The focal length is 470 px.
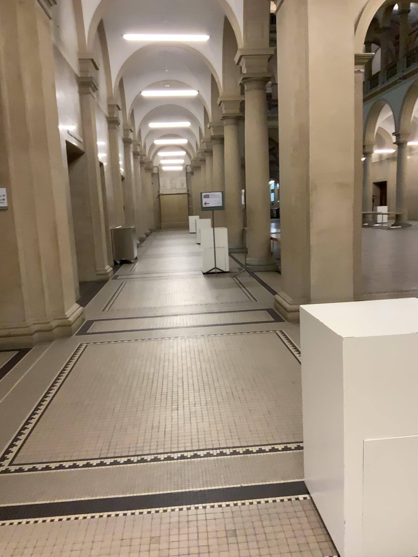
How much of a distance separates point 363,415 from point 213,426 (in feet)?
5.14

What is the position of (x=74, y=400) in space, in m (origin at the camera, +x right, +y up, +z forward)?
(-1.09, -0.99, 3.74)

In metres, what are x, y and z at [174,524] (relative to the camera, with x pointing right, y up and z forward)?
(-0.17, -1.19, 2.23)

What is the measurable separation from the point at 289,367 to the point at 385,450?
2449 millimetres

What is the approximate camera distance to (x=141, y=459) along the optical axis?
2.82 metres

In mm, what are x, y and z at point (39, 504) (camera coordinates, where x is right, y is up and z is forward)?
(-893, -1193, 2434)

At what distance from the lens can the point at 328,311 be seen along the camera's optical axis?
7.14 feet

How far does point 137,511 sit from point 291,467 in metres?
0.90

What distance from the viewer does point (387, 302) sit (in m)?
2.29

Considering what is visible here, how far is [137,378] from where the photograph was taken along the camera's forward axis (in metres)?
4.14

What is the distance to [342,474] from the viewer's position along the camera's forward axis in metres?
1.87

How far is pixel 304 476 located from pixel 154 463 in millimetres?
909

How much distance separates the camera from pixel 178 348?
16.2 feet

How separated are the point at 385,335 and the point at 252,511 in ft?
3.81

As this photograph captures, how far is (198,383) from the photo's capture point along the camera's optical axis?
398 cm

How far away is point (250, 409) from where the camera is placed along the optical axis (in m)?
3.45

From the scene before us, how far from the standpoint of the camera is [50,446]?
303 cm
